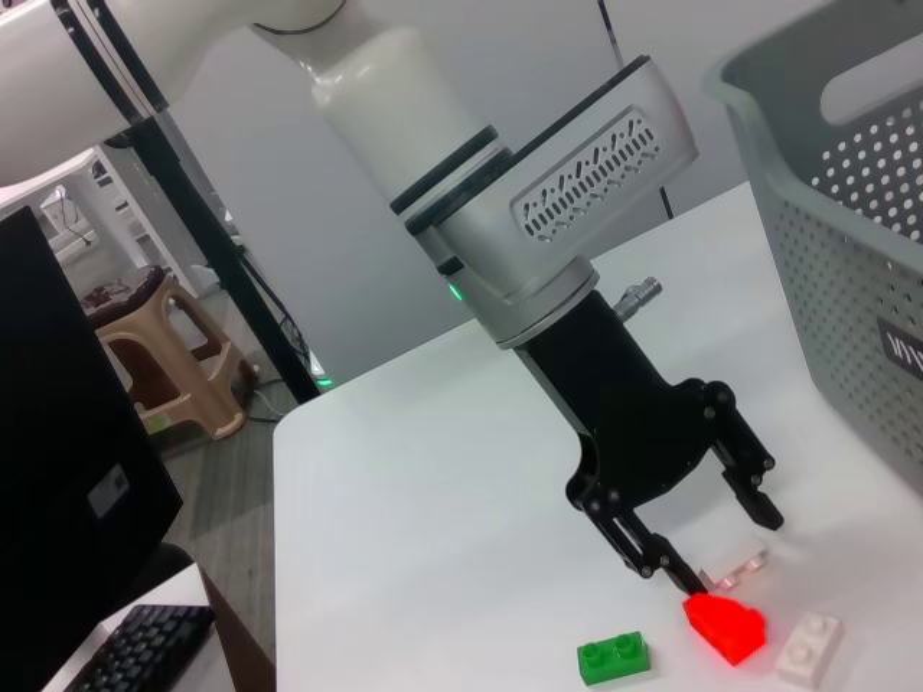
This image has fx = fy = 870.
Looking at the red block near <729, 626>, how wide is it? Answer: Approx. 2.2 cm
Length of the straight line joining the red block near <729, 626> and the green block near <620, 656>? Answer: Approx. 5.1 cm
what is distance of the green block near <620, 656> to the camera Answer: Approx. 40.2 cm
